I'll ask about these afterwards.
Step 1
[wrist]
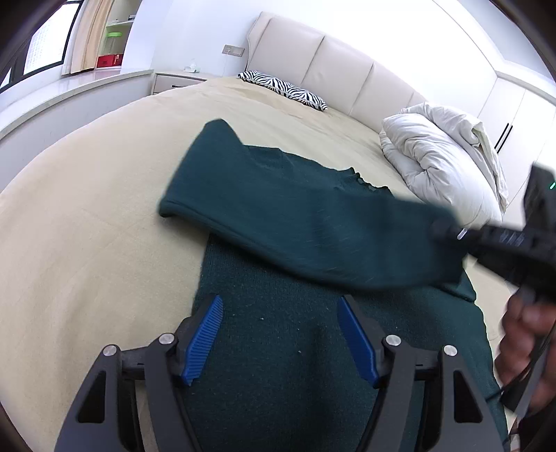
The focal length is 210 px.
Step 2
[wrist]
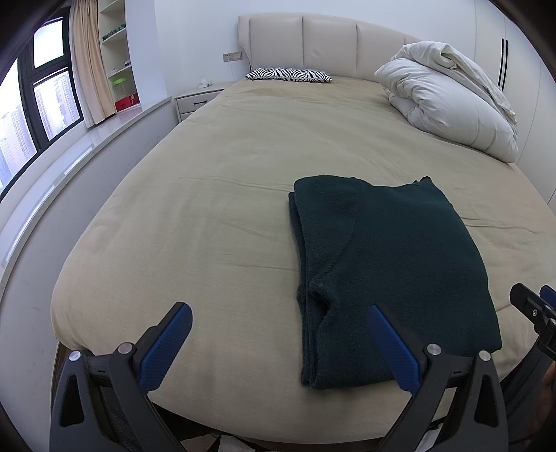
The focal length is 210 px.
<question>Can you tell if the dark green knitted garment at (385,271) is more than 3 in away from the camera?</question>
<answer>Yes.</answer>
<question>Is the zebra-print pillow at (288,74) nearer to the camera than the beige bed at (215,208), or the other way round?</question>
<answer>The beige bed.</answer>
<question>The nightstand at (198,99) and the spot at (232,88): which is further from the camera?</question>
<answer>The nightstand at (198,99).</answer>
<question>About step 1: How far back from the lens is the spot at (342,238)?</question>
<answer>7.0 in.</answer>
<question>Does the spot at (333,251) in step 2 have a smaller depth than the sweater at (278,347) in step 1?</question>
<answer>No.</answer>
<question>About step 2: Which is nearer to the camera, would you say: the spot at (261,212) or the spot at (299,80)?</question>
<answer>The spot at (261,212).</answer>
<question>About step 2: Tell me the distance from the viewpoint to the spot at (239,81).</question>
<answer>45.5 in.</answer>
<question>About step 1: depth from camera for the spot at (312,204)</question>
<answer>7.7 in.</answer>
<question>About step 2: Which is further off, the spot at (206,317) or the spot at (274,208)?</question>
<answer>The spot at (274,208).</answer>
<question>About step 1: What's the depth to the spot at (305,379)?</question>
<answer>3.9 in.</answer>
